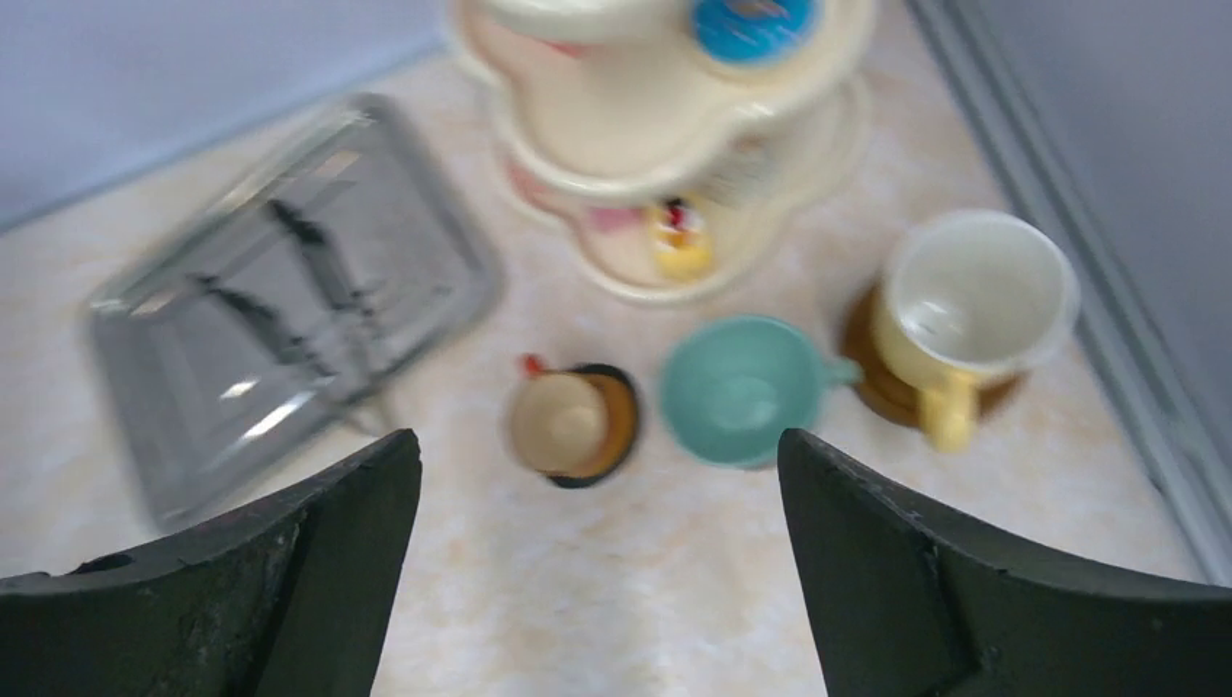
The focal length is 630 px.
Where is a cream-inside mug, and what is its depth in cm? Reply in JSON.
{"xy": [977, 305], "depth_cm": 39.3}
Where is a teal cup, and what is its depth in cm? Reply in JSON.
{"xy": [746, 381], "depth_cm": 41.4}
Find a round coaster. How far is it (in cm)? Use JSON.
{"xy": [886, 395], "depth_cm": 39.0}
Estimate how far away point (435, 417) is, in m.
0.47
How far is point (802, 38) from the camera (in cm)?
31.9
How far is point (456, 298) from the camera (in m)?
0.49
